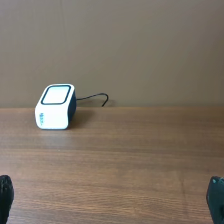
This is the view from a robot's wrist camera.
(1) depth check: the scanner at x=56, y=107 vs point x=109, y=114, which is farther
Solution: point x=109, y=114
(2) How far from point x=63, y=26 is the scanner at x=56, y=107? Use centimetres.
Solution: 24 cm
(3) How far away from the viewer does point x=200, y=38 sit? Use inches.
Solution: 21 in
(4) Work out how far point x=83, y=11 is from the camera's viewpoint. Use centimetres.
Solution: 54 cm
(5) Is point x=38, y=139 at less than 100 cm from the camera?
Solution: yep
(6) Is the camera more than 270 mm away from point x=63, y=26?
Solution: yep
